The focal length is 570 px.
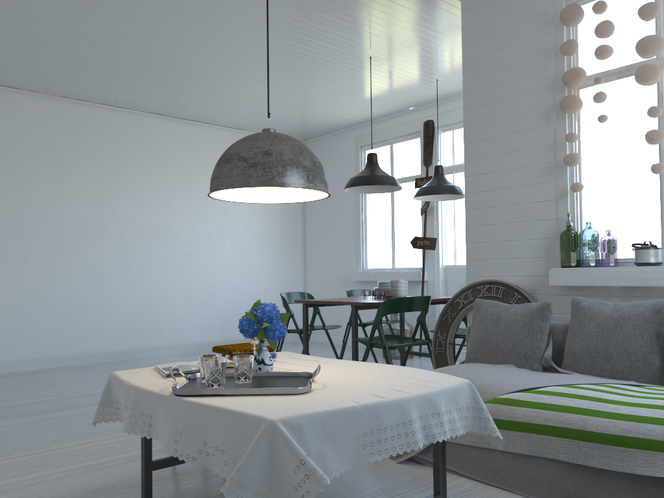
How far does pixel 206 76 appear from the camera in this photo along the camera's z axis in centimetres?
714

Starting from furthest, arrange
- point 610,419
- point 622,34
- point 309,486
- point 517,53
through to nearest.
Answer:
point 517,53 → point 622,34 → point 610,419 → point 309,486

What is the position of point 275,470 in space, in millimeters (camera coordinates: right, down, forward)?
(-192, 721, 1965)

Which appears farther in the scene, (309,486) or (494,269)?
(494,269)

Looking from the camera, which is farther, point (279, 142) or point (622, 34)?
point (622, 34)

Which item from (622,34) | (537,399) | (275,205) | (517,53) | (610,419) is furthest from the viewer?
(275,205)

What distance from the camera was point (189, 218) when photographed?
358 inches

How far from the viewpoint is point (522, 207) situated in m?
4.70

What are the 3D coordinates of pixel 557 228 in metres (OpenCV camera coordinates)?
(1.75, -0.24, 4.47)

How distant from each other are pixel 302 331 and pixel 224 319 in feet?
10.7

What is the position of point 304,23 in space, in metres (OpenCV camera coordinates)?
(-0.27, -2.32, 5.65)

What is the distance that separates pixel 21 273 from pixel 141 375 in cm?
560

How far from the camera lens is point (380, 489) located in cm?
319

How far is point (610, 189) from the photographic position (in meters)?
4.23

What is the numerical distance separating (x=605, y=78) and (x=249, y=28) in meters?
3.36

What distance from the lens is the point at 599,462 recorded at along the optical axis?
276 centimetres

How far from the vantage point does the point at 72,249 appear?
7.91 metres

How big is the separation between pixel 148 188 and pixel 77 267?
157 centimetres

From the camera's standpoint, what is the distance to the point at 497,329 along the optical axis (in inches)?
162

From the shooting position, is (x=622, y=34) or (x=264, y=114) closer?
(x=622, y=34)

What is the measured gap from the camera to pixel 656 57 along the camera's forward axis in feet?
13.1

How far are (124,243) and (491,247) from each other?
5.60 metres

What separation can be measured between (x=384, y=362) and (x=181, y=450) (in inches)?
223
